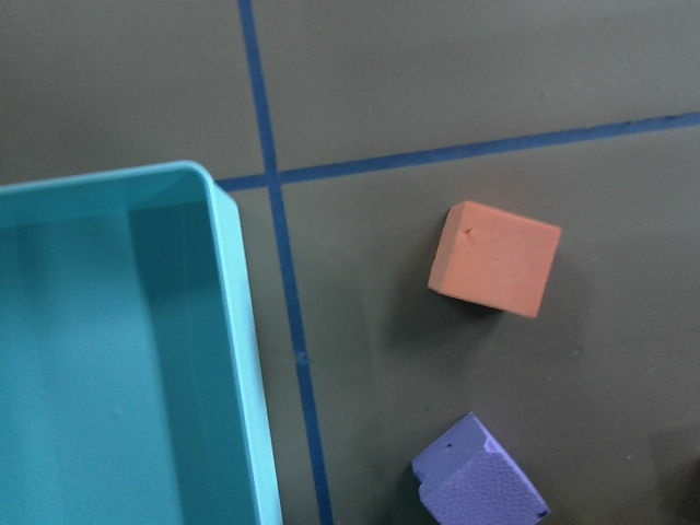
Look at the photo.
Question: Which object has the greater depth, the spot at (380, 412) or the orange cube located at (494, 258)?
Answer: the spot at (380, 412)

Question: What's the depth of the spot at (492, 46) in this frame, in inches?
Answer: The spot at (492, 46) sits about 14.7 in away.

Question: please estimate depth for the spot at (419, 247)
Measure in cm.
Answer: The spot at (419, 247) sits about 38.0 cm away.

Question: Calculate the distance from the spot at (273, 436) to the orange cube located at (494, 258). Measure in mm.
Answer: Straight line: 211 mm.

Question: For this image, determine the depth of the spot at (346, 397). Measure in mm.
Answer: Depth: 385 mm.

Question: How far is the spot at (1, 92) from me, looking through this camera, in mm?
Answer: 374 mm, roughly.

